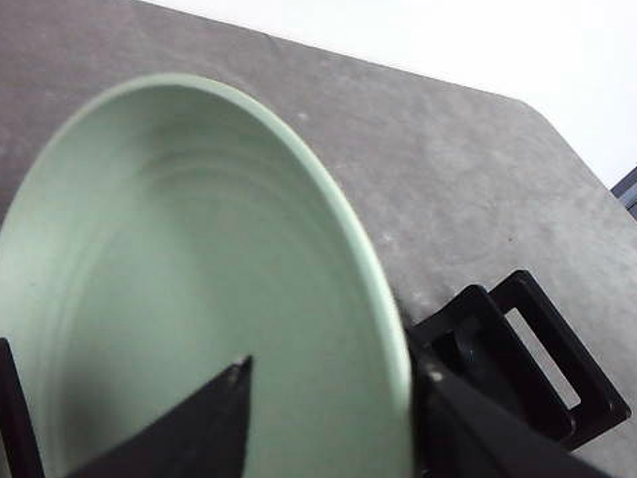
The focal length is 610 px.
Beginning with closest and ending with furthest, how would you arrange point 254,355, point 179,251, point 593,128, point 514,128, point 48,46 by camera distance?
1. point 254,355
2. point 179,251
3. point 48,46
4. point 514,128
5. point 593,128

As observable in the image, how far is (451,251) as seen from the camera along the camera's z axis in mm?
561

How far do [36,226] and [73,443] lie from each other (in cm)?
8.4

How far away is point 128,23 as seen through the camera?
52.9 centimetres

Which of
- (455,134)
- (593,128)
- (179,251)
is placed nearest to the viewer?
(179,251)

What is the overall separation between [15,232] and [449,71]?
2.349 ft

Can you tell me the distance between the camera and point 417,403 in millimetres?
123

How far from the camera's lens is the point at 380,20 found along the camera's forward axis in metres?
0.720

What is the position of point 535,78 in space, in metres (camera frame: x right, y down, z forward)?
(0.342, -0.252, 0.960)

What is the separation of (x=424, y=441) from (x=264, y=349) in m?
0.057

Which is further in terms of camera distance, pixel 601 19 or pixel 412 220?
pixel 601 19

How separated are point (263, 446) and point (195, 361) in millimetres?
47

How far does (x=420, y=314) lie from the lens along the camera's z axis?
47.4cm

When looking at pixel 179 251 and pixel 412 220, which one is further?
pixel 412 220

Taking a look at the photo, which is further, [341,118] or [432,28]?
[432,28]

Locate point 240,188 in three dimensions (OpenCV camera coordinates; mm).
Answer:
(-23, -15, 178)

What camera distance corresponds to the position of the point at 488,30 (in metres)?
0.821

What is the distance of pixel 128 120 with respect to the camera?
204mm

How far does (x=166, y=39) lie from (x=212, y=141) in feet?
1.320

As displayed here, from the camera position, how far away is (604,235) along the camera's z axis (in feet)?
2.578

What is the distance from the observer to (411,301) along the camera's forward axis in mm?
479

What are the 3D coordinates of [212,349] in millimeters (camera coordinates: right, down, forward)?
(-33, 35, 191)
